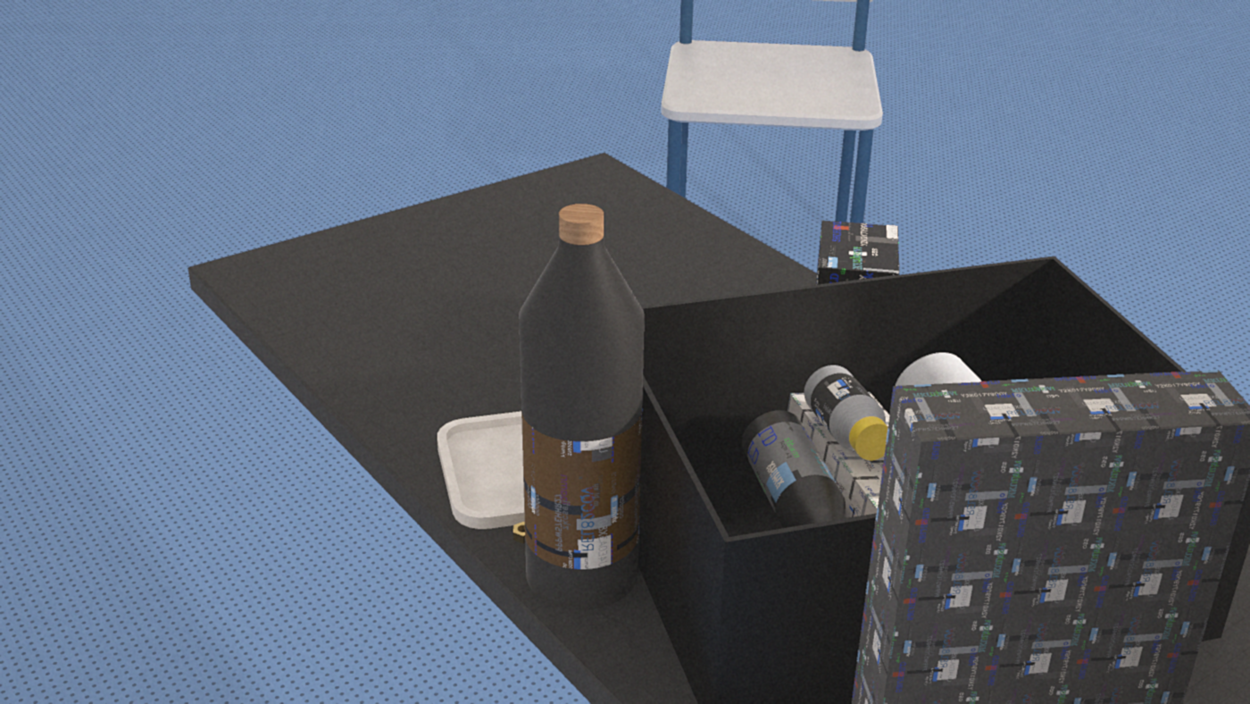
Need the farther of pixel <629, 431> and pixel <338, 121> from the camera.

The farther one is pixel <338, 121>.

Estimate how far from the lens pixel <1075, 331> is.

That's 1.204 m.

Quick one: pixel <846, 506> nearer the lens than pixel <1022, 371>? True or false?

true

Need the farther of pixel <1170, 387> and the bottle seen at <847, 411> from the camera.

The bottle seen at <847, 411> is farther.

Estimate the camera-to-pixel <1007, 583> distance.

It's 0.825 m away.

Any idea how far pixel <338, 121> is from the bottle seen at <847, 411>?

That's roughly 3.108 m.

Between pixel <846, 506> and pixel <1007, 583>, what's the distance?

About 0.251 m.

